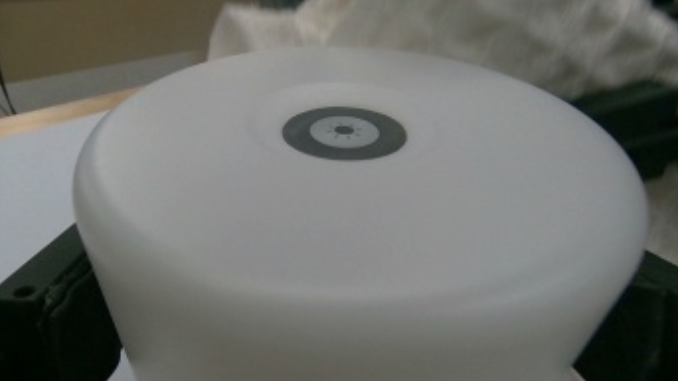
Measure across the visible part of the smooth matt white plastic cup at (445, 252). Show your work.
Real span ≈ 7.3 cm
Edge pixels: (87, 252), (641, 252)
Span in pixels = 641 - 87 = 554 px
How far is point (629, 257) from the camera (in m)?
0.053
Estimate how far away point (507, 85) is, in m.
0.079
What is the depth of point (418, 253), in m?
0.050
